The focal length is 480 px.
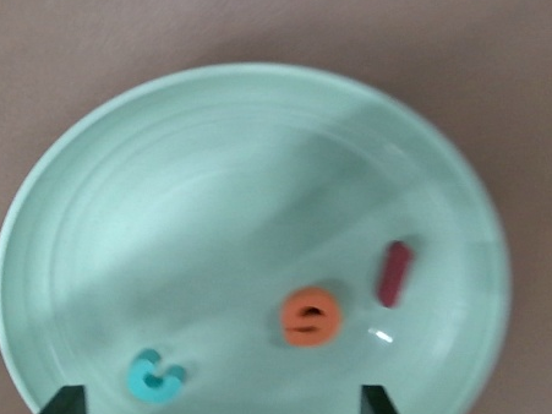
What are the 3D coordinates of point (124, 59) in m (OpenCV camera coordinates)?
(-0.057, -0.055, 0.175)

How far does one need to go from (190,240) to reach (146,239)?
0.018 m

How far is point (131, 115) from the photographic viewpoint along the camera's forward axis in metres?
0.164

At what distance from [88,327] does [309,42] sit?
0.480 feet

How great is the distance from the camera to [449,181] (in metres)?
0.176

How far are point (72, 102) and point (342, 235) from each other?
11.8cm

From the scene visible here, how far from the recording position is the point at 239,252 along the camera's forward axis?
7.69 inches

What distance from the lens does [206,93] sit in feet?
0.536

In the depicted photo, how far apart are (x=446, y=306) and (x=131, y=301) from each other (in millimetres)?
133

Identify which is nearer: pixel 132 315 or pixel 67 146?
pixel 67 146

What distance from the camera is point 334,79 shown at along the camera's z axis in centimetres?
15.5

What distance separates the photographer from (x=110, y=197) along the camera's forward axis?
0.182 metres

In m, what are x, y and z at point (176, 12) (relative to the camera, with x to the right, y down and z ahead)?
(-0.036, -0.070, 0.171)

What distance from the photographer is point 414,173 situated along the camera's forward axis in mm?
180

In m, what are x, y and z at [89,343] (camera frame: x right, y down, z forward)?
(-0.080, 0.059, 0.198)

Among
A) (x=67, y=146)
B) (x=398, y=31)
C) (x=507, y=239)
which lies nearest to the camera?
(x=67, y=146)

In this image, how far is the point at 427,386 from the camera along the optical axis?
0.686ft

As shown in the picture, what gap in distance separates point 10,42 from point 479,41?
0.174 m

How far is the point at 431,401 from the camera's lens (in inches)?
8.21

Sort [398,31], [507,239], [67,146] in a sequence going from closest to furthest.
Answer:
1. [67,146]
2. [398,31]
3. [507,239]

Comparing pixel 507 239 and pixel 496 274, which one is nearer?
pixel 496 274

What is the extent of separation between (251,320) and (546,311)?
136 mm

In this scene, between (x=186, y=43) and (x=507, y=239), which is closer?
(x=186, y=43)
